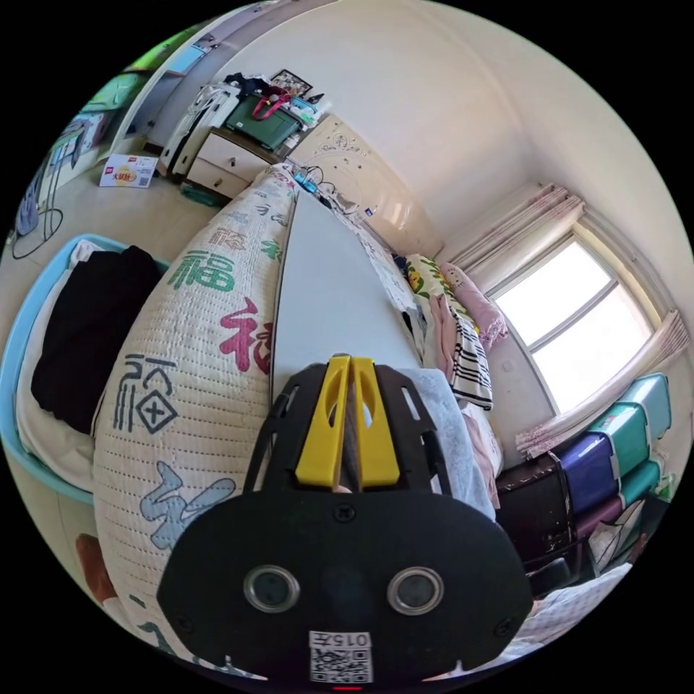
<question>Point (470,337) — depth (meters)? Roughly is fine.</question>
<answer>0.70 m</answer>
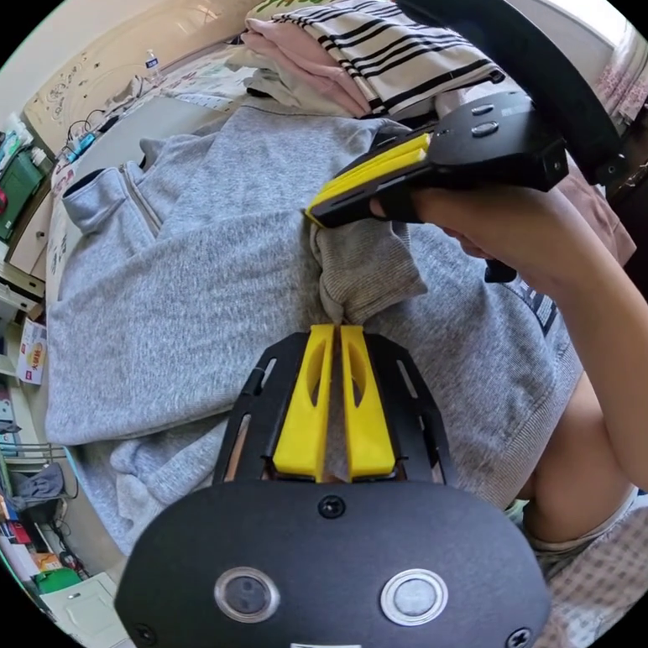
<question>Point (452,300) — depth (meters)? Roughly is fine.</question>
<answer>0.18 m</answer>
